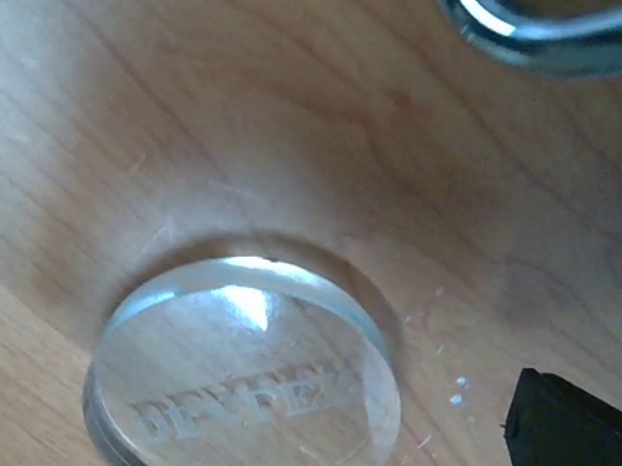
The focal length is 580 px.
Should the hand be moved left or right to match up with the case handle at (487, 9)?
Right, as far as I can tell.
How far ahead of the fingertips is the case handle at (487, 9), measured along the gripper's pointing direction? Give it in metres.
Around 0.012 metres forward.
